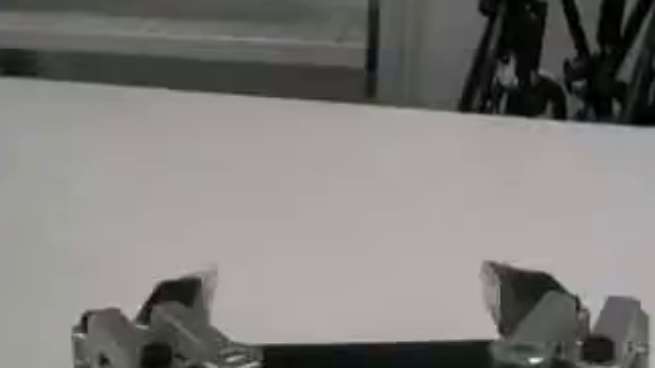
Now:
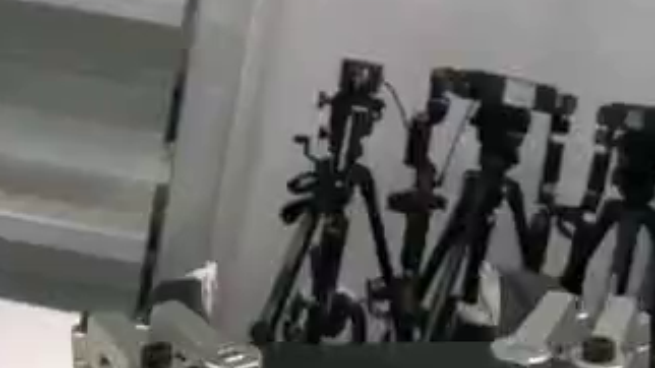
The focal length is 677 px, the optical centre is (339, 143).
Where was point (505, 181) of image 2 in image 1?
out of view
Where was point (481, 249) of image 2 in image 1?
out of view
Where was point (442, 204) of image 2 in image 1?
out of view
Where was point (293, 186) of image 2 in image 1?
out of view
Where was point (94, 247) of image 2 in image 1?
[318, 58]
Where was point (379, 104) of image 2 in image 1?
out of view
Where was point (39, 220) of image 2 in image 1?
[267, 41]
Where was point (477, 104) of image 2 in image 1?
out of view
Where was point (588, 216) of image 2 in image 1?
out of view
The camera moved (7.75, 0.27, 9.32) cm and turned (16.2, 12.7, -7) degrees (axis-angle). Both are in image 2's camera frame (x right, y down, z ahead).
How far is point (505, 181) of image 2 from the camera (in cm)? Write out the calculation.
Match in image 1: out of view, so can't triangulate
Depth by eye ≈ 118.9 cm
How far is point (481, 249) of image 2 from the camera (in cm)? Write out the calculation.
Match in image 1: out of view, so can't triangulate
Depth by eye ≈ 120.8 cm
